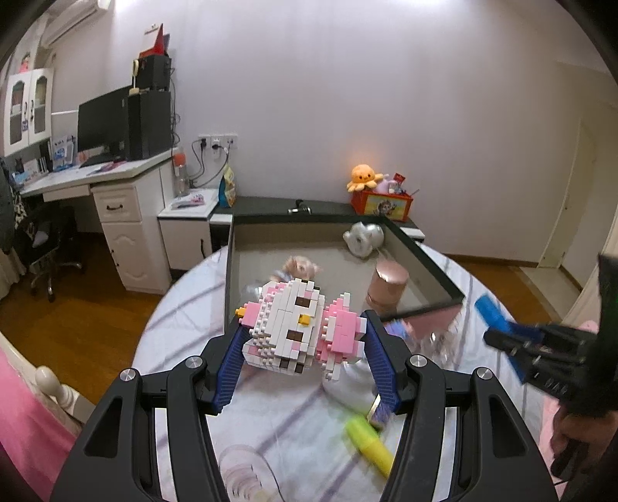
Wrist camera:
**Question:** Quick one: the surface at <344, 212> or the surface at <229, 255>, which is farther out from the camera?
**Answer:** surface at <344, 212>

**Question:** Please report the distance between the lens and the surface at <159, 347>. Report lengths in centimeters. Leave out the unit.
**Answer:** 21.0

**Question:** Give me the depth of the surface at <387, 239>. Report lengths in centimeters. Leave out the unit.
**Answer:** 41.9

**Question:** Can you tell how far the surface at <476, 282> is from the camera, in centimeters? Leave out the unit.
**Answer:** 36.4

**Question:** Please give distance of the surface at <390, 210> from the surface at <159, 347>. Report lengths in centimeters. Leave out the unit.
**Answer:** 132.5

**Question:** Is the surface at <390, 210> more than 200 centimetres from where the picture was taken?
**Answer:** nope

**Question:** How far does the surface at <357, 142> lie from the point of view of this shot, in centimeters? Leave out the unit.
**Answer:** 128.9

